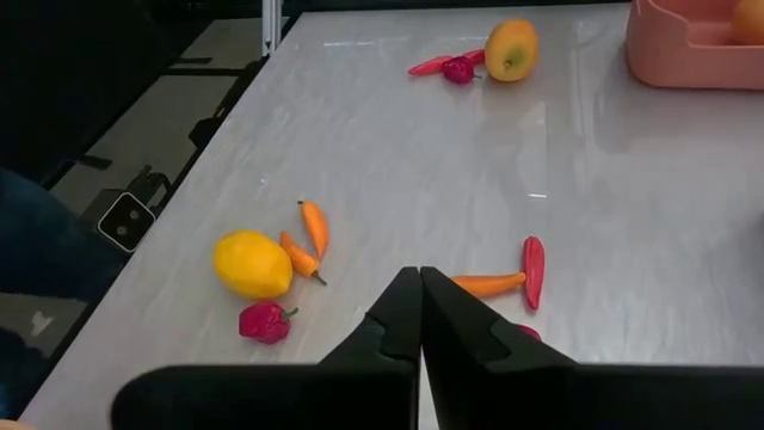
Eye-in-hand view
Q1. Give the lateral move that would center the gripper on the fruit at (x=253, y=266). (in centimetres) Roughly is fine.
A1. left by 10 centimetres

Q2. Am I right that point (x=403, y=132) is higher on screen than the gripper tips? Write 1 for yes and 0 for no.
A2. 1

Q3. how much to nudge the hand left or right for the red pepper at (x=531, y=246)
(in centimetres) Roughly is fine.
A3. right by 10 centimetres

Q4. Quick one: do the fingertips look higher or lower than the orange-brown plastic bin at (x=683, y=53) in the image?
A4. lower

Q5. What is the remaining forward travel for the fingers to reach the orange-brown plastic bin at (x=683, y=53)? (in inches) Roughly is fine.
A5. approximately 11 inches

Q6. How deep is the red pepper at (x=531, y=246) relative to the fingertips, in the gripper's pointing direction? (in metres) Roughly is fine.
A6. approximately 0.17 metres

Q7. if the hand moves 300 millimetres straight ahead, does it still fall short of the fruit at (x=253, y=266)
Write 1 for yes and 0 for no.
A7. 0

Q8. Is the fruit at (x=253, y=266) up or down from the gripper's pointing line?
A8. down

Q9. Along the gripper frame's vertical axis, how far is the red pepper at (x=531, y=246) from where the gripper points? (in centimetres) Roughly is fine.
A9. down by 7 centimetres

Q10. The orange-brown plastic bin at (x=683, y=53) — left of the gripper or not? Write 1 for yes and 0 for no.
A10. 0

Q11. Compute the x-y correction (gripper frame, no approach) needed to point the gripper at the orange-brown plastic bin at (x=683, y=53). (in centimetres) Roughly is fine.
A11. right by 26 centimetres, up by 7 centimetres

